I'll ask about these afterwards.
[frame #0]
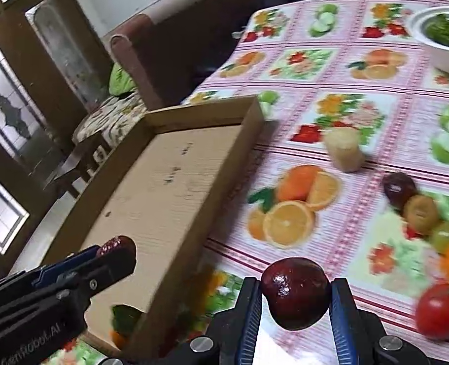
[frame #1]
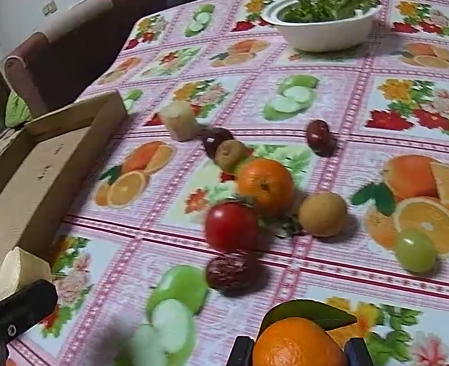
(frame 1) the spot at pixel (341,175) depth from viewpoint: 22.3 cm
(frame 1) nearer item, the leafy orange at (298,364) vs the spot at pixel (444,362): the leafy orange at (298,364)
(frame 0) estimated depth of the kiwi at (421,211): 16.5 cm
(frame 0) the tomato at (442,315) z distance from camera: 11.4 cm
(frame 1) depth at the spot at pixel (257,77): 37.5 cm
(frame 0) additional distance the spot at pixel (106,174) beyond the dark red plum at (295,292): 29.1 cm
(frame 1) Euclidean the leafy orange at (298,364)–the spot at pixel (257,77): 33.8 cm
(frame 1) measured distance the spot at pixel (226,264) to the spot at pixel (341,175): 10.4 cm
